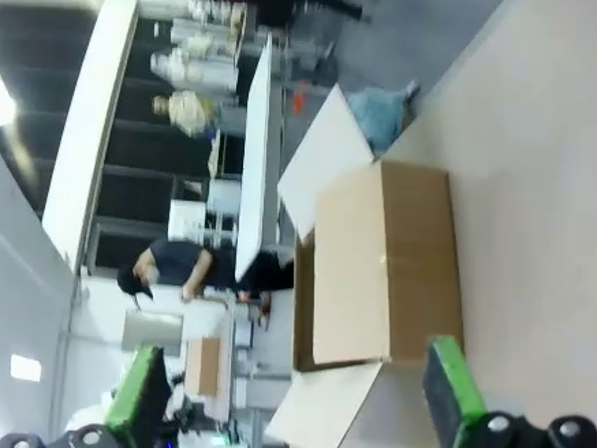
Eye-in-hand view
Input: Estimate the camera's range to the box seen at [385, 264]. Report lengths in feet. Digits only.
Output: 1.8
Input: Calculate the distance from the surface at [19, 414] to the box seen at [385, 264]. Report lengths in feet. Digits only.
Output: 13.2
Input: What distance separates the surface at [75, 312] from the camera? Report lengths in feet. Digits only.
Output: 15.6
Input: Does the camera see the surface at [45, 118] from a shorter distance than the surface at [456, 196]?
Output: No
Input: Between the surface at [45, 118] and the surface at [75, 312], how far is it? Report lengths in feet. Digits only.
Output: 7.2
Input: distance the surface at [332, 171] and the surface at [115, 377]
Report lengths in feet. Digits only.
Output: 15.6
